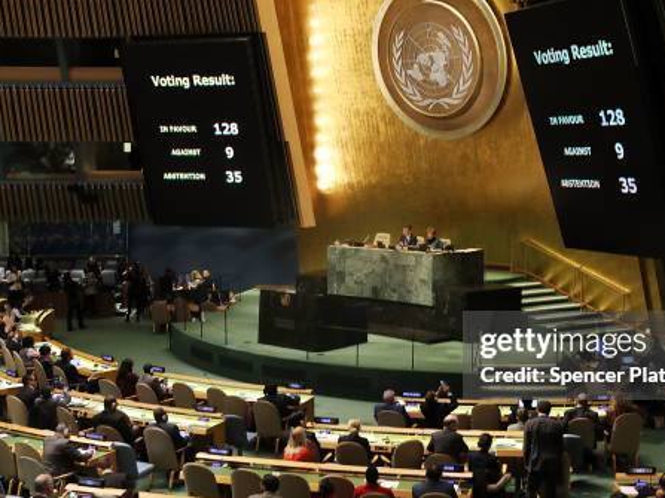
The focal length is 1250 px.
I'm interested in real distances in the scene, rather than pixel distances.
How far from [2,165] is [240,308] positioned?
18.5 ft

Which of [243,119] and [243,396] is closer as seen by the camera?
[243,396]

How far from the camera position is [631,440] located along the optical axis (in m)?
14.7

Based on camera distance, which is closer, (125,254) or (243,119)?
(243,119)

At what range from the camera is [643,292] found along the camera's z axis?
70.2 ft

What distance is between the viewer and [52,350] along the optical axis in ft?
68.2

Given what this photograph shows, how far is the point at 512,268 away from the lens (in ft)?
76.5

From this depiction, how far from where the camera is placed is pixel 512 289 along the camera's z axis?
2049 cm

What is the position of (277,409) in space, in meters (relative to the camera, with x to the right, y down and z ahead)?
(-0.68, 1.99, 15.56)

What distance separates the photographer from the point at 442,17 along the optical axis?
22.8m

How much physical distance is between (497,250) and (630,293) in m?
3.00

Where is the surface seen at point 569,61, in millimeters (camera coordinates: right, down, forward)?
(3423, -2714, 18049)

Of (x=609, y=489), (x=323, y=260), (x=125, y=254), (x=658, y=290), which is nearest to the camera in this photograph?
(x=609, y=489)

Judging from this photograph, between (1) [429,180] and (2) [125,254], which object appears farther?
(2) [125,254]

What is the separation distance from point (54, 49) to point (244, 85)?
713 cm

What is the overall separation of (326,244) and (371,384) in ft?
22.1

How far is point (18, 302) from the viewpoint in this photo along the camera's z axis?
26187mm

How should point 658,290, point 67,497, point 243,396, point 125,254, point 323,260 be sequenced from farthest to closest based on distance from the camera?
point 125,254 > point 323,260 > point 658,290 > point 243,396 > point 67,497

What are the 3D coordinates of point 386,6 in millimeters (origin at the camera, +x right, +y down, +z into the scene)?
(1009, -4565, 23607)

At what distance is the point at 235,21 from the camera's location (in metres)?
22.9

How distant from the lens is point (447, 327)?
824 inches

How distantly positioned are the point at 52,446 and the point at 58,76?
12935mm

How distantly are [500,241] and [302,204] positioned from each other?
149 inches
